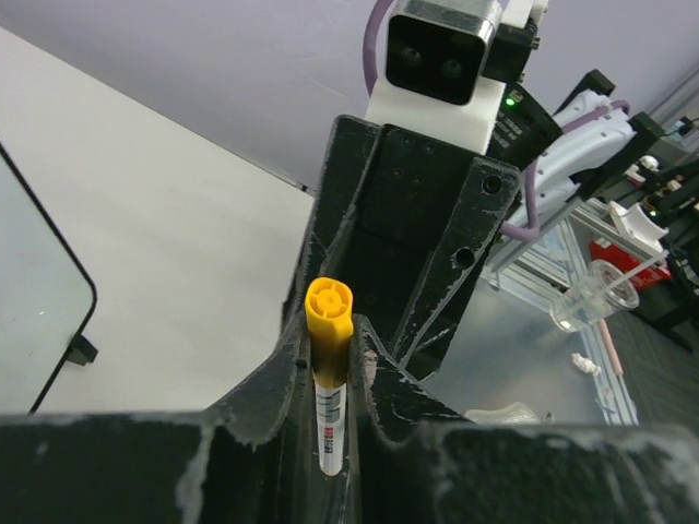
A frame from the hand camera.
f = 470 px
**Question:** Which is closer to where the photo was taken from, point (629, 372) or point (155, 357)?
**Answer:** point (155, 357)

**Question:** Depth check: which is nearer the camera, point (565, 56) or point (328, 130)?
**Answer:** point (565, 56)

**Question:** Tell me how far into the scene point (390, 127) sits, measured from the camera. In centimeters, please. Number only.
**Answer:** 22

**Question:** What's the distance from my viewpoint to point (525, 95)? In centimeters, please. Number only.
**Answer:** 27

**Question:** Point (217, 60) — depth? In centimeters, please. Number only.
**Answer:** 69

